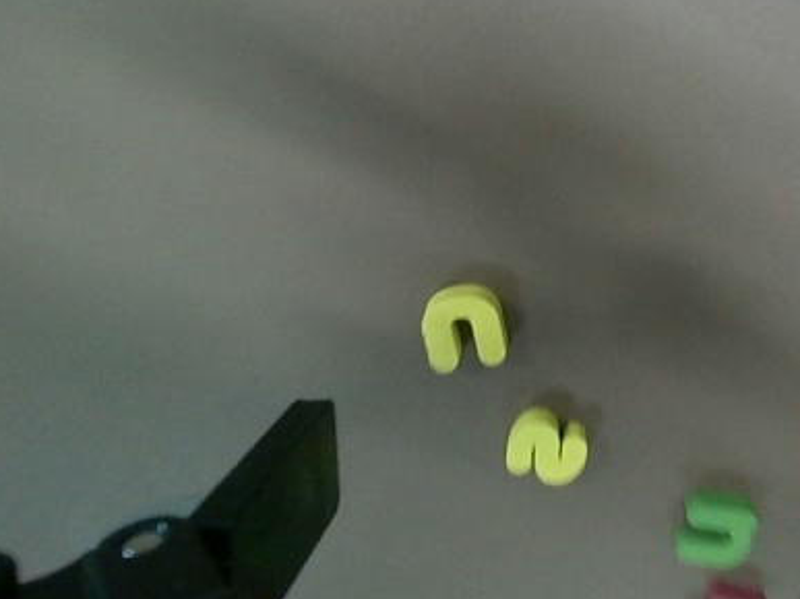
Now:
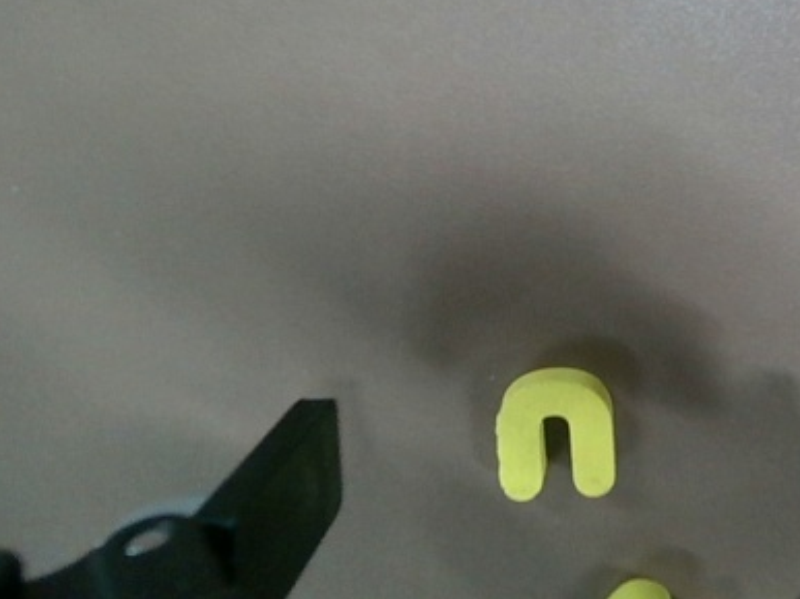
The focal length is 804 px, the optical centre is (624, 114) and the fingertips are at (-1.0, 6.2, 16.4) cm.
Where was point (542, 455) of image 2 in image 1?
[456, 343]
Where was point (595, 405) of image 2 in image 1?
[488, 312]
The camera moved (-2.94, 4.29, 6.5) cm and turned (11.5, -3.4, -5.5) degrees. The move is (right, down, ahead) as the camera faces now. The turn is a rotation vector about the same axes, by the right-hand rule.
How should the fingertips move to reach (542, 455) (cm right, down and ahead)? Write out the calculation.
Match in image 1: (456, 343)
Lens distortion: small
Corrected for the turn = (456, 343) rotated by (-11.5, 3.4, 5.5) degrees = (463, 510)
Parallax in x = 463 - 542 = -79 px
Pixels from centre = 463 - 624 = -161 px
Depth = (focal length · move right - pixels from centre · move ahead) / parallax = (804 · (-2.94) - (-161) · 6.5) / (-79) = (-2363.76 - (-1046.5)) / (-79) = -1317.26 / (-79) = 16.7 cm
Right of the camera = (x - centre x) · depth / focal length = (542 - 624) · 16.7 / 804 = -1.7 cm
Down from the camera = (y - centre y) · depth / focal length = (455 - 114) · 16.7 / 804 = 7.1 cm
From the fingertips = (right, down, depth) - fingertips = (-1.7, 7.1, 16.7) - (-1.0, 6.2, 16.4) = (-0.7, 0.9, 0.3) cm
Is that point where the fingertips would close? yes
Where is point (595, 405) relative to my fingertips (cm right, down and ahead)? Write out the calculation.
Match in image 1: (488, 312)
Lens distortion: small
Corrected for the turn = (488, 312) rotated by (-11.5, 3.4, 5.5) degrees = (501, 479)
Parallax in x = 501 - 595 = -94 px
Pixels from centre = 501 - 624 = -123 px
Depth = (focal length · move right - pixels from centre · move ahead) / parallax = (804 · (-2.94) - (-123) · 6.5) / (-94) = (-2363.76 - (-799.5)) / (-94) = -1564.26 / (-94) = 16.6 cm
Right of the camera = (x - centre x) · depth / focal length = (595 - 624) · 16.6 / 804 = -0.6 cm
Down from the camera = (y - centre y) · depth / focal length = (405 - 114) · 16.6 / 804 = 6.0 cm
From the fingertips = (right, down, depth) - fingertips = (-0.6, 6.0, 16.6) - (-1.0, 6.2, 16.4) = (0.4, -0.2, 0.2) cm
Is that point where the fingertips would close? yes
